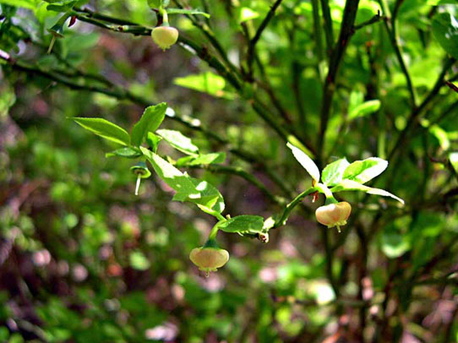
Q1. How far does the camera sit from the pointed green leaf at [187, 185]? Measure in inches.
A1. 4.3

